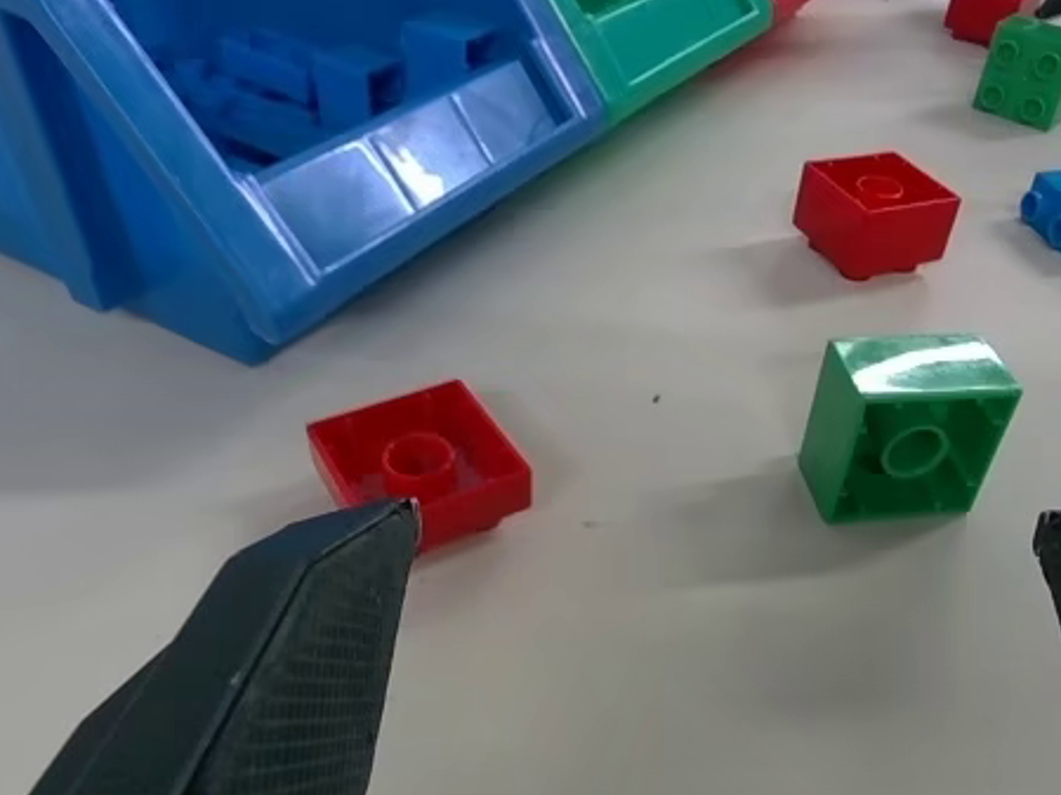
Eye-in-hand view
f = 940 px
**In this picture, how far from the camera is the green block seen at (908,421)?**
6.7 inches

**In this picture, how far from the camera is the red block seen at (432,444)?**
6.8 inches

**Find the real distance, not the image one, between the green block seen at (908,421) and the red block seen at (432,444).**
3.5 inches

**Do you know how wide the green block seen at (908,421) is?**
1.5 inches

